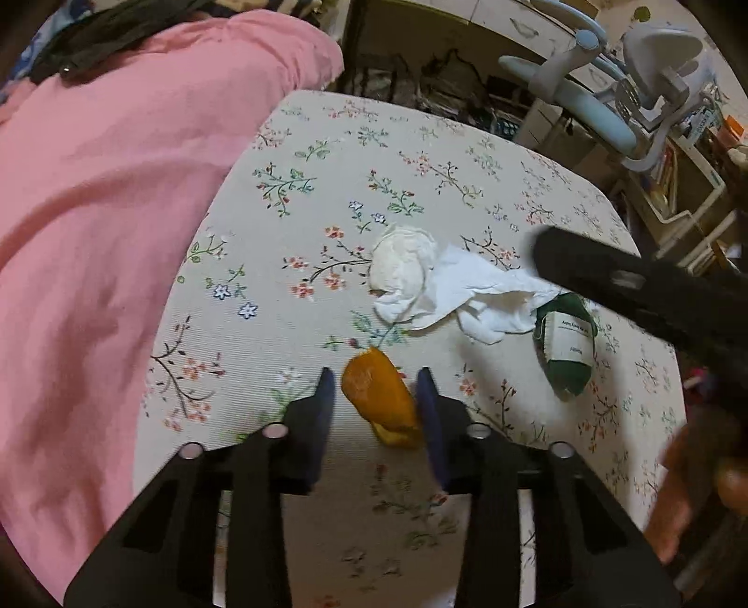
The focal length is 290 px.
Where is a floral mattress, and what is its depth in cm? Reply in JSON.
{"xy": [327, 155], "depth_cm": 20.5}
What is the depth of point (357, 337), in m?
0.140
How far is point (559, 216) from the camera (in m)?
0.253
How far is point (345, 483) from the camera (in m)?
0.106
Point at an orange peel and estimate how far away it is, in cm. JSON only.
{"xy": [380, 402], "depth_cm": 11.7}
